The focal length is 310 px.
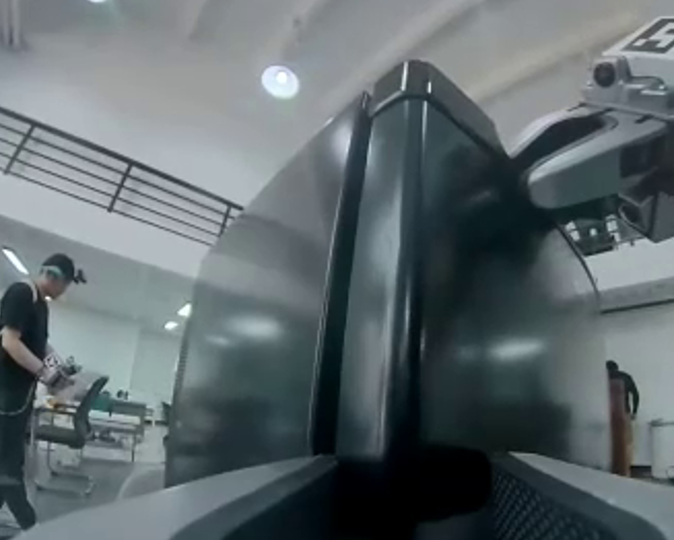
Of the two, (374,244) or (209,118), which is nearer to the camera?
(374,244)

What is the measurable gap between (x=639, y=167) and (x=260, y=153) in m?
5.50

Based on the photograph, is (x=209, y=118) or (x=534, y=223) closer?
(x=534, y=223)

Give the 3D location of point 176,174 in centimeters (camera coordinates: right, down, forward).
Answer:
(-228.8, -134.7, 432.3)

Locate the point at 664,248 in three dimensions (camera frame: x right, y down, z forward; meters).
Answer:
(3.691, -0.357, 2.339)

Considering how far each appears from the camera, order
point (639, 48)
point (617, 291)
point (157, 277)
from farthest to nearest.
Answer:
point (157, 277) > point (617, 291) > point (639, 48)

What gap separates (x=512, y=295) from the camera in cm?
11.9

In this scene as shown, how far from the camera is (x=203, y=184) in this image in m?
4.53

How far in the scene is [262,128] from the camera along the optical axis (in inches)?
202.50

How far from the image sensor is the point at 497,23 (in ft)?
11.71

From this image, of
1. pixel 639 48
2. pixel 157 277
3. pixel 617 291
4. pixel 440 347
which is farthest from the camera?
pixel 157 277

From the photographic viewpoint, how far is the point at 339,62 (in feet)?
15.45

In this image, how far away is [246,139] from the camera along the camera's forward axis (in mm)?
4966

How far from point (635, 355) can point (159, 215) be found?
6.62 m

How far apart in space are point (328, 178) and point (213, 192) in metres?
4.95

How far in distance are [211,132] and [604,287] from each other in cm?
585.6

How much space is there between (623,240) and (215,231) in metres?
5.57

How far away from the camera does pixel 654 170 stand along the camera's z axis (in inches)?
4.72

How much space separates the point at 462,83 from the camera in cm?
456.0

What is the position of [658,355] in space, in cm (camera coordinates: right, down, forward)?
(402.3, 104.5, 252.1)

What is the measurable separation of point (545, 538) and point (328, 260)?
0.11 m

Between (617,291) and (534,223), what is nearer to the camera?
(534,223)

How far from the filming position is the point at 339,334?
11.1cm
